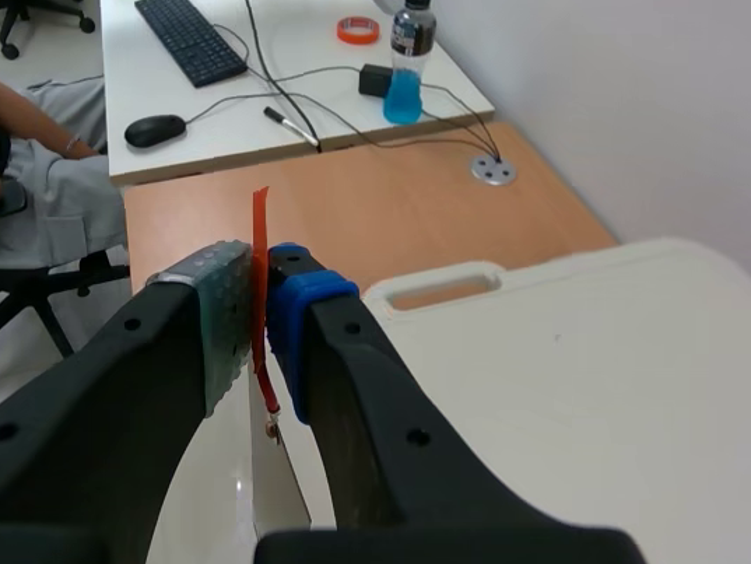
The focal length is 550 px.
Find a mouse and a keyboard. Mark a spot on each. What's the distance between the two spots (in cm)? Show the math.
Mouse: pixel (146, 133), depth: about 91.0 cm
Keyboard: pixel (206, 58), depth: about 107.7 cm
Difference in the image plane: about 19.7 cm
Depth difference = 107.7 - 91.0 = 16.7 cm
Total distance = sqrt(difference in the image plane^2 + depth difference^2) = sqrt(19.7^2 + 16.7^2) = 25.8 cm
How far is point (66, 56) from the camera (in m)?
2.439
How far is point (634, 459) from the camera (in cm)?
37.7
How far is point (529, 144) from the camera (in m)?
0.942
